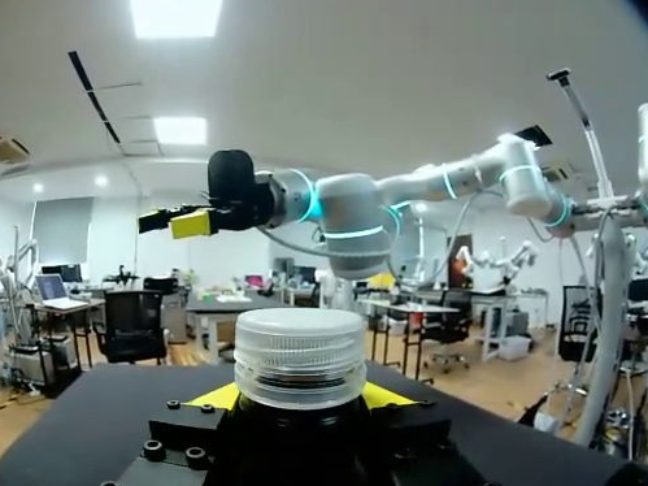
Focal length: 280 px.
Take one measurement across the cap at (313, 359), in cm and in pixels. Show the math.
Physical span ≈ 4.9 cm
Edge pixels: (234, 359), (365, 359)
Span in pixels = 365 − 234 = 131 px
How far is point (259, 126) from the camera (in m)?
2.368
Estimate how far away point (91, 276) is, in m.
3.218
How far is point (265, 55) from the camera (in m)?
1.399
